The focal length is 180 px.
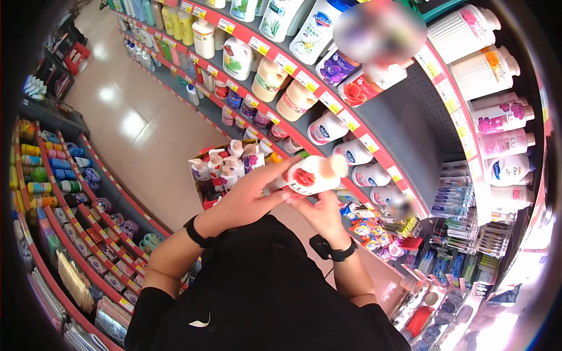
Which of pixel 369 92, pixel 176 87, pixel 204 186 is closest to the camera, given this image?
pixel 369 92

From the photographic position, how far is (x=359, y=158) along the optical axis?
0.62 meters

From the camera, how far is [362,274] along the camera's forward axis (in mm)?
342

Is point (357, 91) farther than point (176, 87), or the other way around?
point (176, 87)

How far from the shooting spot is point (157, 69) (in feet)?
3.39

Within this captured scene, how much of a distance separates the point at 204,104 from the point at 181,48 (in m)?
0.60

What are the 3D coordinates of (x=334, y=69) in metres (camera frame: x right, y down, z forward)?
(0.114, -0.243, 0.344)

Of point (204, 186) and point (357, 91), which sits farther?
point (204, 186)

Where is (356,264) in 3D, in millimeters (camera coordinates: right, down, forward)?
(160, 196, 344)

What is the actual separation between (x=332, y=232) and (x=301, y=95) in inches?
16.60

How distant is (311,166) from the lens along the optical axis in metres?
0.25

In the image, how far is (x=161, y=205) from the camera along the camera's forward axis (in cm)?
119.9

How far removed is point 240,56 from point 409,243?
5.975 feet

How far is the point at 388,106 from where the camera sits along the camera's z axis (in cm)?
45.7

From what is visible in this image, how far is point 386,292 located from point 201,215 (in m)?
2.96

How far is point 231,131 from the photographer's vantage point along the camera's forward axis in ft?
4.06

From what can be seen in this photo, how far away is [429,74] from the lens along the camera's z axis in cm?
18.0

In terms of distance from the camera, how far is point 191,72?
2.593 ft

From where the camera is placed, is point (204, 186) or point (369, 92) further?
point (204, 186)

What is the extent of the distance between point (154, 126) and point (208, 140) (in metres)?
0.57

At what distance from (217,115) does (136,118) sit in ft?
2.79

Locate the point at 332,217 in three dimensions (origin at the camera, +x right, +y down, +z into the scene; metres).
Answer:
(0.091, 0.079, 0.330)

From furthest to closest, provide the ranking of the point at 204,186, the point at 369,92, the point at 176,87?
the point at 176,87 > the point at 204,186 > the point at 369,92
